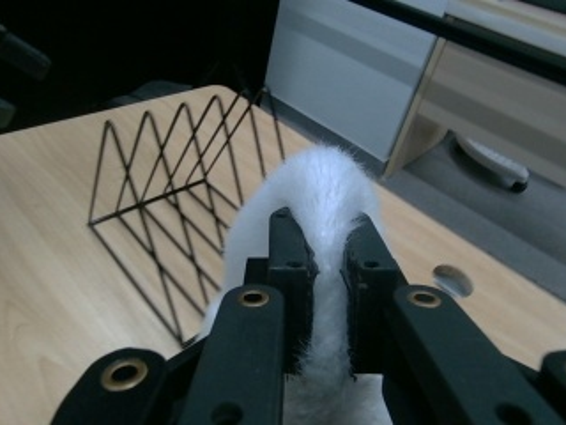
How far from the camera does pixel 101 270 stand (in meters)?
0.389

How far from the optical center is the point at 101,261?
1.305 ft

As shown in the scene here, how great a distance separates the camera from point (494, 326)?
420 millimetres

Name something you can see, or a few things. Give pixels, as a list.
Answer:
- hat (317,190)

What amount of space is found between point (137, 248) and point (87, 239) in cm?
5.4

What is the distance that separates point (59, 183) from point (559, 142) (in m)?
1.380

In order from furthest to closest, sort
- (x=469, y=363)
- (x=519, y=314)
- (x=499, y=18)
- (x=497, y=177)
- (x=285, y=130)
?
(x=497, y=177) > (x=499, y=18) > (x=285, y=130) > (x=519, y=314) > (x=469, y=363)

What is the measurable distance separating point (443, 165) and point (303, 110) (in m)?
0.726

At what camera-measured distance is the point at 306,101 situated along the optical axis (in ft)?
5.929

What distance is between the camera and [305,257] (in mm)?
85

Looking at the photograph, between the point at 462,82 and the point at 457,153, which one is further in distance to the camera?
the point at 457,153

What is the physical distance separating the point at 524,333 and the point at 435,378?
1.483 ft

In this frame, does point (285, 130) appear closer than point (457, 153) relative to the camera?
Yes

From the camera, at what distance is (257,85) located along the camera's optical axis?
1.678m

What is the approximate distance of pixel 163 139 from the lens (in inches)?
22.99

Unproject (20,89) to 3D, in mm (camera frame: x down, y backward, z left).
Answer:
(-445, -1383, 951)

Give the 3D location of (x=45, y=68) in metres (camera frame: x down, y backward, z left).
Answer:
(-0.140, -0.371, 0.231)

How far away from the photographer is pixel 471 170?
6.104 feet
